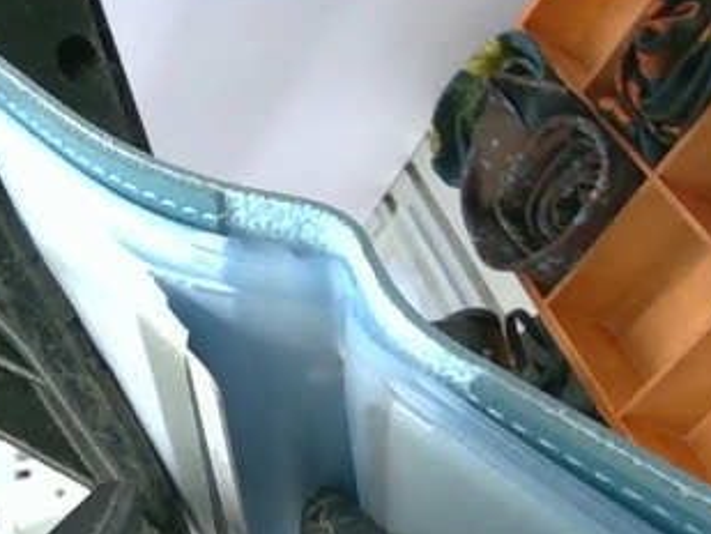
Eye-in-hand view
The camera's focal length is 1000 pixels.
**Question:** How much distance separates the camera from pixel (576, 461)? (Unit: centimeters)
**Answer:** 10.1 centimeters

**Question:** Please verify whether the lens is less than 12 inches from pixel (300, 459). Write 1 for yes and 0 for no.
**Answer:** 1

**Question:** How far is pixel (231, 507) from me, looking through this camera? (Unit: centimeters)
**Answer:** 13.7 centimeters

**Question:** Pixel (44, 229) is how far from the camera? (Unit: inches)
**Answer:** 5.5 inches

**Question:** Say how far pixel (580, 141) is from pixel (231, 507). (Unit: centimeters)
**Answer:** 42.7 centimeters

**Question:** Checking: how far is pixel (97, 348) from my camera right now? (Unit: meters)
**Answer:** 0.152 meters

